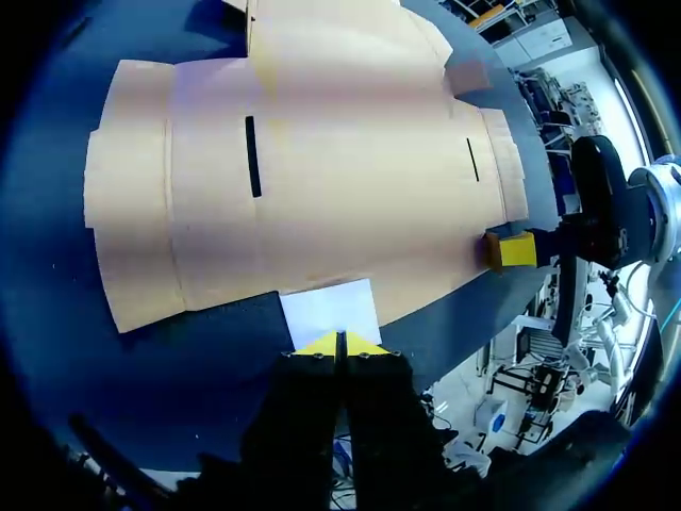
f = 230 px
Please tell me whether pixel x=185, y=217 or pixel x=528, y=240 is farther from the camera. Format: JSON -> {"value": "pixel x=528, y=240"}
nearer the camera? pixel x=513, y=292 or pixel x=361, y=202
Format: JSON -> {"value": "pixel x=361, y=202"}
Please compute the straight-line distance between pixel x=477, y=401 and pixel x=364, y=366. (in inches) Format: JSON -> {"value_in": 93.5}
How far is pixel x=361, y=202 located from pixel x=185, y=217 in inches? Format: JSON -> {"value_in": 3.6}
